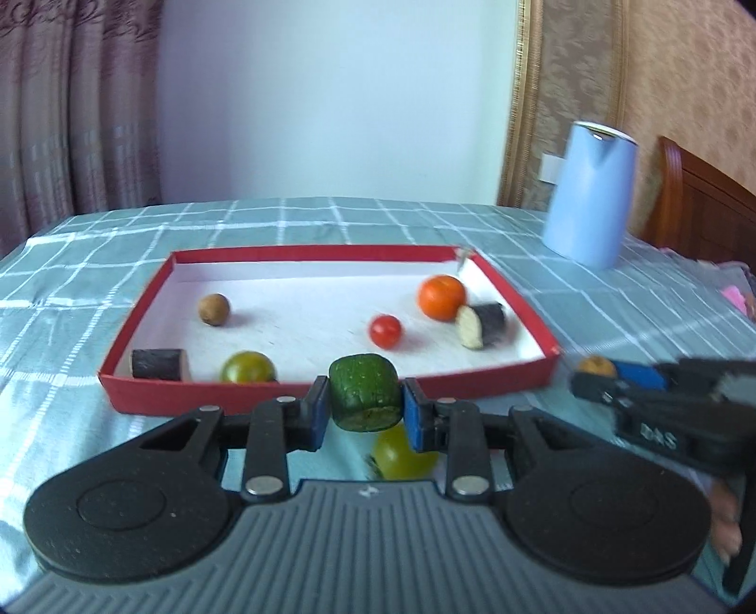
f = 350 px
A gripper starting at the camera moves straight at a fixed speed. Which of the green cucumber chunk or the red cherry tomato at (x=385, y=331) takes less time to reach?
The green cucumber chunk
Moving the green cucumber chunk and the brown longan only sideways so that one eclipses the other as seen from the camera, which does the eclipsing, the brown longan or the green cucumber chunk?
The green cucumber chunk
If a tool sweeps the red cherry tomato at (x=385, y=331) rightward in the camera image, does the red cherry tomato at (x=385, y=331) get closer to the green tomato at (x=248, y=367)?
No
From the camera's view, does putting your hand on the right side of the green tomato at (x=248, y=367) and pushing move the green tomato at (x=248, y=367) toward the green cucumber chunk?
No
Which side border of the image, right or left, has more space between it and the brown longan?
Right
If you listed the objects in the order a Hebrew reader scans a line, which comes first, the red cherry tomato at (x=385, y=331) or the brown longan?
The red cherry tomato
